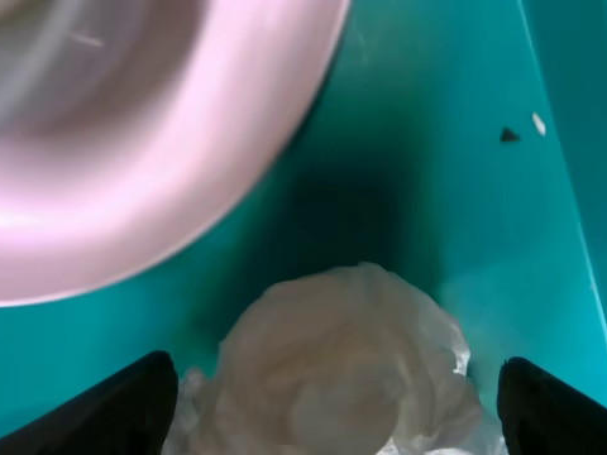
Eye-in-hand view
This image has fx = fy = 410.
Are my finger tips less than 6.3 inches off from the large white plate at pixel column 68, row 204? Return a boolean.
Answer: true
